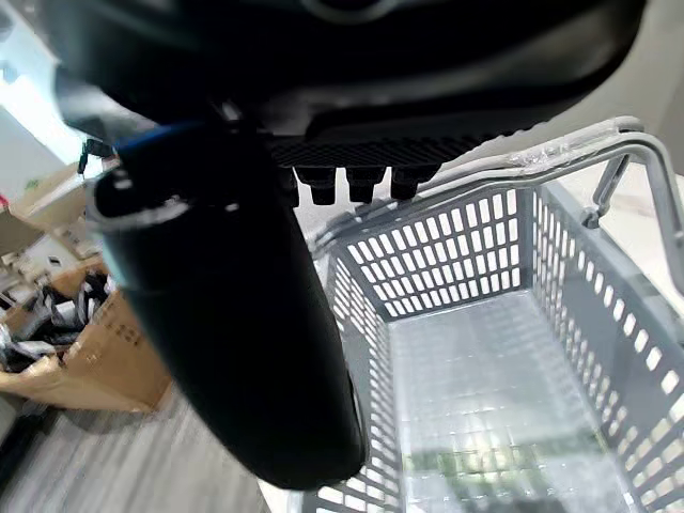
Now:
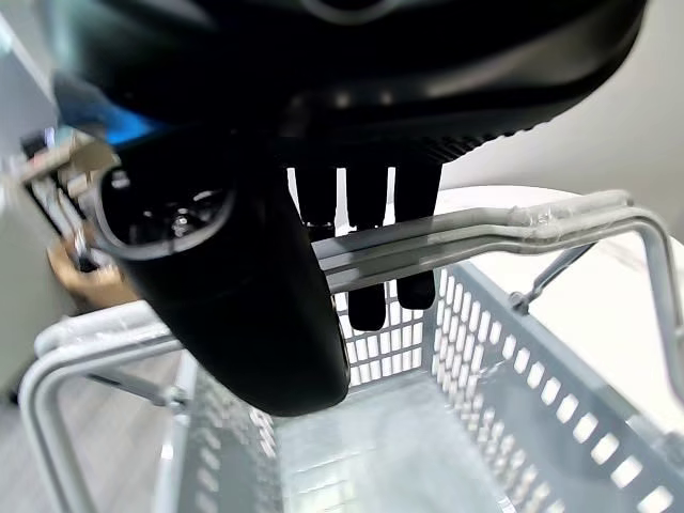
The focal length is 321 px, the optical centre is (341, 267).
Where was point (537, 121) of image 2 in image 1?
on the gripper
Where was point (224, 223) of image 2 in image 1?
moved
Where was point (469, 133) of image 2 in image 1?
on the gripper
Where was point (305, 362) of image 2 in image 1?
on the gripper
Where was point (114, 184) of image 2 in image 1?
on the gripper
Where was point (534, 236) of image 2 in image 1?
moved
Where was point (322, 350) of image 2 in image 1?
on the gripper
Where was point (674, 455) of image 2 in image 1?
out of view
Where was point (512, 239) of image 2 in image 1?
moved
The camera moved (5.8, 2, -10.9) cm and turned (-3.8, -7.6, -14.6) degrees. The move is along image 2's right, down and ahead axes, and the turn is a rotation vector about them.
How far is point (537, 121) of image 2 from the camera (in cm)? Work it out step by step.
In image 1: it moves with the camera, so can't triangulate
Depth by eye ≈ 6.3 cm
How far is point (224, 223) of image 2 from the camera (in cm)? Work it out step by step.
In image 1: it moved, so can't triangulate
Depth by eye ≈ 5.1 cm
